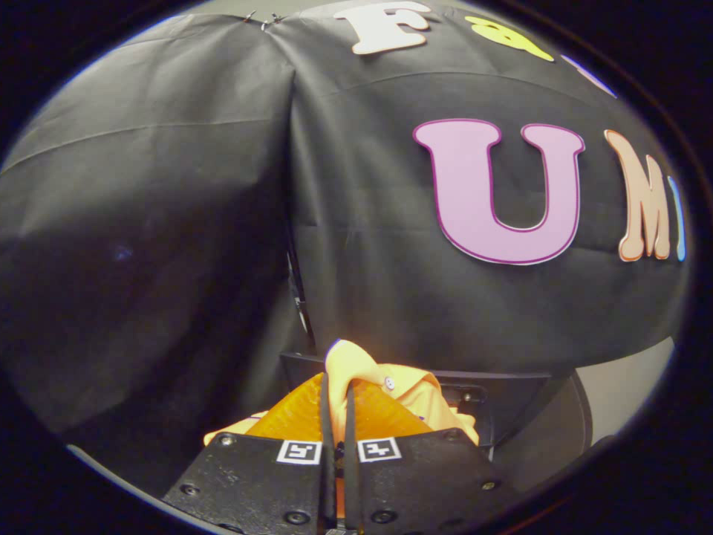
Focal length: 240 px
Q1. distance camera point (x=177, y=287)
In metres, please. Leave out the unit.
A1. 0.241

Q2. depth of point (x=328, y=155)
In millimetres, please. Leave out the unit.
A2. 394

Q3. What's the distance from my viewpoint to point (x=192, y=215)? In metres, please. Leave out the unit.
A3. 0.244

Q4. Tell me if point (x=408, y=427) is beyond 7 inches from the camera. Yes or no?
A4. No

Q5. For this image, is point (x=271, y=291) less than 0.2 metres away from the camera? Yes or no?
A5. No

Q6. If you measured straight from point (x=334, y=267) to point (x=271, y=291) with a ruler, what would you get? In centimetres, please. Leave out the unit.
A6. 12.5

